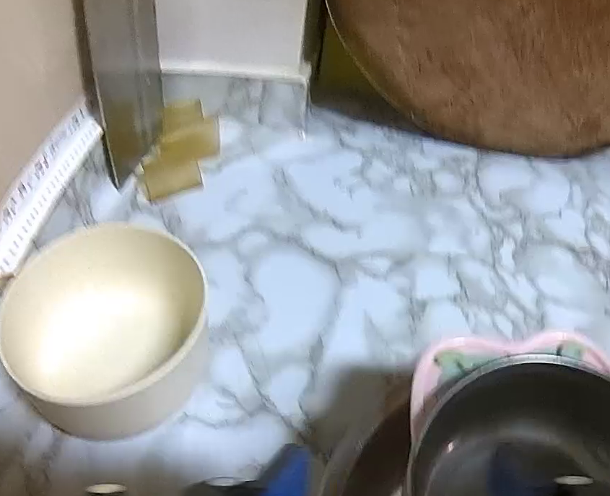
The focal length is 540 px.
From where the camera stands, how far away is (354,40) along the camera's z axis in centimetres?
41.2

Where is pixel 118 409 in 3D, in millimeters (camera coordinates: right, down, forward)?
(-87, 69, 229)

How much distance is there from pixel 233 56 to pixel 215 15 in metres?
0.04

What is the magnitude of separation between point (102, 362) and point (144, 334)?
30mm

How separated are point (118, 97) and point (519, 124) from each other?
33.8 centimetres

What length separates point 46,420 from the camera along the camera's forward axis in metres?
0.27

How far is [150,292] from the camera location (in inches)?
12.14

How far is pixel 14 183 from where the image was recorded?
11.49 inches

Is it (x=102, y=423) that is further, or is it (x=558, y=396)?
(x=102, y=423)

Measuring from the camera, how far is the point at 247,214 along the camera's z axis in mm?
395

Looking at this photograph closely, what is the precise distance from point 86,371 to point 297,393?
0.407 ft

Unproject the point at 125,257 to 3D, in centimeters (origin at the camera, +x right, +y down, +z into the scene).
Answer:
(-10.3, 0.3, 29.9)

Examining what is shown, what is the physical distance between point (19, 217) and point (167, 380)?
14.6cm

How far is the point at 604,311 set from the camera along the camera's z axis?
1.151 ft

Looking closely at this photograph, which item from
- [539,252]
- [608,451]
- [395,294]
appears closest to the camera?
[608,451]

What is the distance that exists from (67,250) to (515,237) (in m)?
0.32

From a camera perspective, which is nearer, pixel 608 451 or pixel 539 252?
pixel 608 451

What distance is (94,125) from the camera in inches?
14.56

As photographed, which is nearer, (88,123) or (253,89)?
(88,123)

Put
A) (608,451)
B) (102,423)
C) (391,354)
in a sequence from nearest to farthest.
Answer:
(608,451)
(102,423)
(391,354)

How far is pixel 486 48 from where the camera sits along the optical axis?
1.327 feet

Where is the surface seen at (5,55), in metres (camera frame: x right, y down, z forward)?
(-0.169, -0.110, 0.254)

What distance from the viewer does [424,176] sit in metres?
0.45
